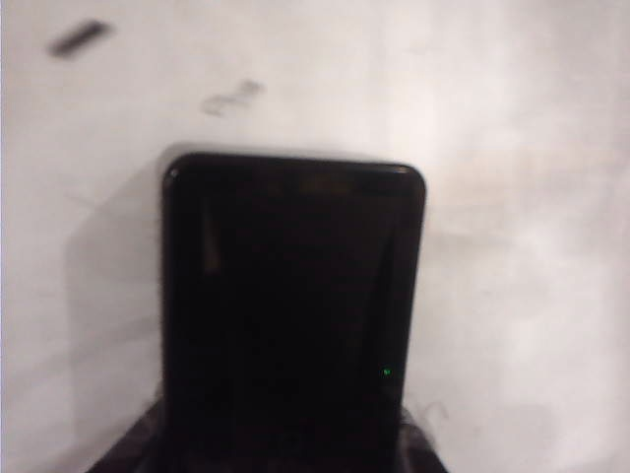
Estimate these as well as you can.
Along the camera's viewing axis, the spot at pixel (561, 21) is 4.1 inches out.
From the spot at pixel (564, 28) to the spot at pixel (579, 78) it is 0.5 inches.
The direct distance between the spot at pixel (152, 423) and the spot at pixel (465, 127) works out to 3.7 inches.
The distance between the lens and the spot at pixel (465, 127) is 4.2 inches.
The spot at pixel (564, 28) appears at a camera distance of 4.1 inches.
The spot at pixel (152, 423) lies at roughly 3.4 inches from the camera.
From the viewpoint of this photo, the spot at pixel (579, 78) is 4.3 inches away.
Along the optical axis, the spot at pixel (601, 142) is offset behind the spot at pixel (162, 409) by 0.9 inches.
